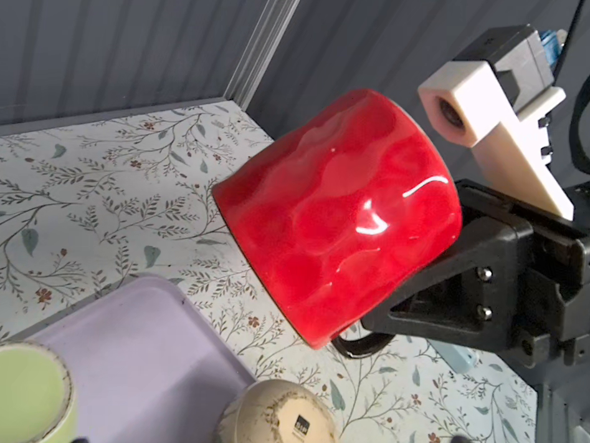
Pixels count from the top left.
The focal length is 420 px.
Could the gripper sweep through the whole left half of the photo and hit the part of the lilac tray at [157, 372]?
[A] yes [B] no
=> A
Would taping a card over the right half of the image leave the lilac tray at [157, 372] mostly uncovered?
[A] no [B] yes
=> B
